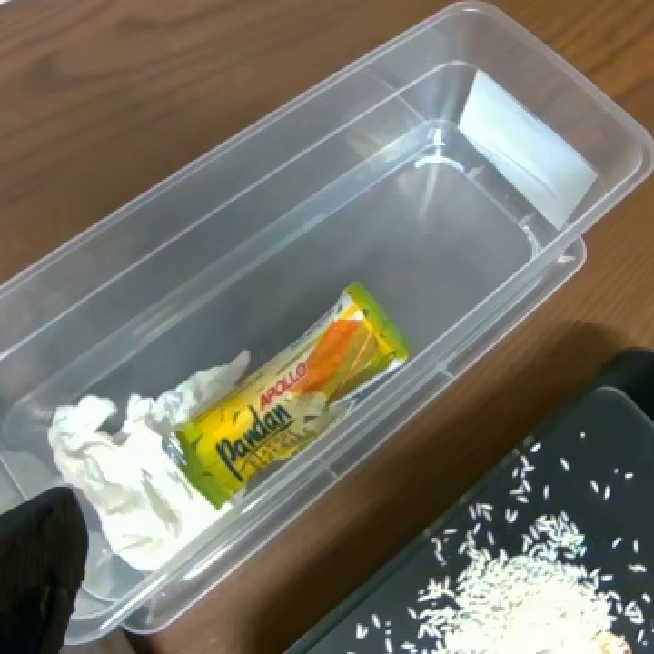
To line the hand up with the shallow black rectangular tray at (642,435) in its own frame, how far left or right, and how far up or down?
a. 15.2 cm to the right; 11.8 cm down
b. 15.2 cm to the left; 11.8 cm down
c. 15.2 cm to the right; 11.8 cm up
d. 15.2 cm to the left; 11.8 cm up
a

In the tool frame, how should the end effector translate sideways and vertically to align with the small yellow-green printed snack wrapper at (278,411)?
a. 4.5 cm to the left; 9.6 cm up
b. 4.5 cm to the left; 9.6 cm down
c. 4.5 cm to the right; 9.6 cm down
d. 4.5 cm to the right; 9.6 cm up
b

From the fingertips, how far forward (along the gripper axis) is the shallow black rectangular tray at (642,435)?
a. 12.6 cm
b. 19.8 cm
b

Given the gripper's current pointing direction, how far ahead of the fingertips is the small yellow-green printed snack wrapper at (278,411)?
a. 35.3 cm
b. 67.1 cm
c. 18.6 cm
c

